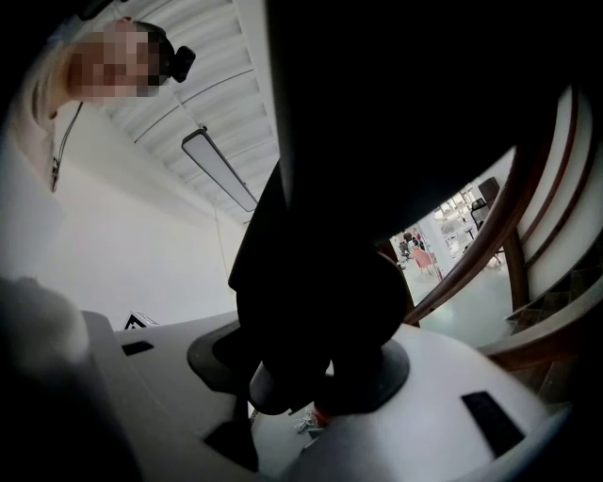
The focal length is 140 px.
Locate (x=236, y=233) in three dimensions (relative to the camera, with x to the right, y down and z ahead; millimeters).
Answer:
(-1165, -100, 2389)

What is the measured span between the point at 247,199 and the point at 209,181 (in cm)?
57.0

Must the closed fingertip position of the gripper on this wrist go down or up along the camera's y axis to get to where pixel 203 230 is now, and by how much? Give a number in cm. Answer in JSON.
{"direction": "up", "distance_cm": 16.5}

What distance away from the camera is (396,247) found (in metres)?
5.465

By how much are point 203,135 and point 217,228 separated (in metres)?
1.352

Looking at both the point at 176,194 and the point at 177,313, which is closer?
the point at 177,313

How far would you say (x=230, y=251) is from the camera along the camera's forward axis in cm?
198.1

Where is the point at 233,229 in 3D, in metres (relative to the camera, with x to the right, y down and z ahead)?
(-1.195, -0.181, 2.336)

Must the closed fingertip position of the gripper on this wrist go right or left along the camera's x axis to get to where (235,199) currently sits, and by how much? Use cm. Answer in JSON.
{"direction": "left", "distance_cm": 74.8}

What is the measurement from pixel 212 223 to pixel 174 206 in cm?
64.0

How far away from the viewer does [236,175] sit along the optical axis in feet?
3.958

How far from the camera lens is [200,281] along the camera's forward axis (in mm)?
1164

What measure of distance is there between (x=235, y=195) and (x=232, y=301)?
4.092 ft

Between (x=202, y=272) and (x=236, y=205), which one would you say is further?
(x=236, y=205)

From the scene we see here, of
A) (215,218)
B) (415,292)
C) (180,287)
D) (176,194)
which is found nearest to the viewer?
(180,287)

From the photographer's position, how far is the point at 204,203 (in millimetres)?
1683

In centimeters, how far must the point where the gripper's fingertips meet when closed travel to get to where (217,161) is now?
129.7

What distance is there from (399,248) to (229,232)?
6004 millimetres

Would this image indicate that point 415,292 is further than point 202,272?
Yes

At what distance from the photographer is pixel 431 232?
8.022 feet

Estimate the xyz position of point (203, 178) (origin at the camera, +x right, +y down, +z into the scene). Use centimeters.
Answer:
(-119.4, -74.2, 144.4)

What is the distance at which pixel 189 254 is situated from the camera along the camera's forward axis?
45.53 inches

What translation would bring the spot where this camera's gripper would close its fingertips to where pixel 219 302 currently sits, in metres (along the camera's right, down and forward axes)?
(-0.862, 0.611, 1.196)

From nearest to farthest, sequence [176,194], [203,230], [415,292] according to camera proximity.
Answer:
1. [176,194]
2. [203,230]
3. [415,292]

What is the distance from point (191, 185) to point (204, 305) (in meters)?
1.413

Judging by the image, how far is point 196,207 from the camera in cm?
147.8

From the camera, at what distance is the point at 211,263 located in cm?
144.7
